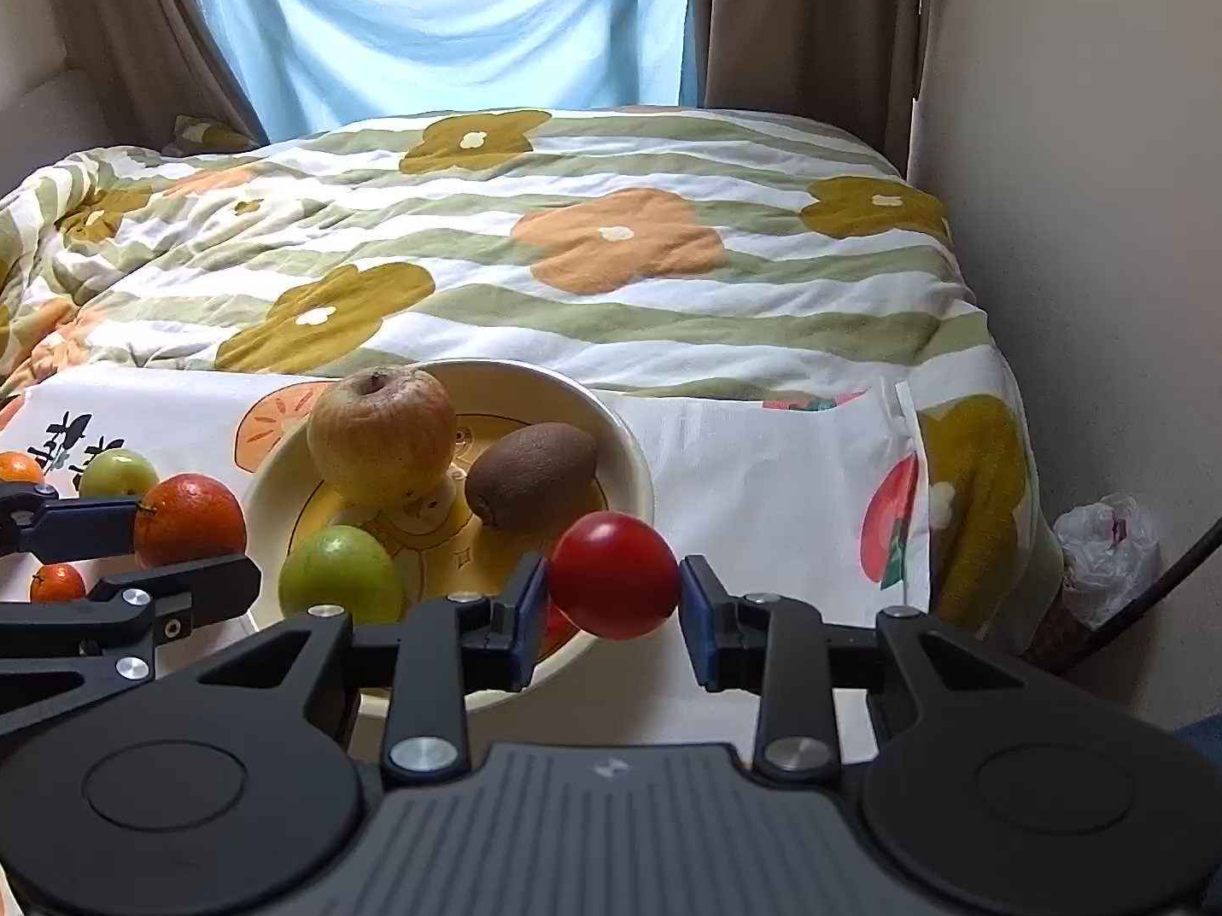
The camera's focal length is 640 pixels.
1. A lid slides in horizontally and hides the red tomato at column 613, row 575 only after hiding the green apple at column 342, row 575. From which side of the image does it enter: right or left?
left
2. Dragging a cursor across the photo from the right edge to the left edge, which would it pass first, the green apple at column 342, row 575 or the red tomato at column 613, row 575?
the red tomato
3. To bring the camera into contact with one of the red tomato at column 613, row 575 or the green apple at column 342, row 575, which needs less travel?
the red tomato
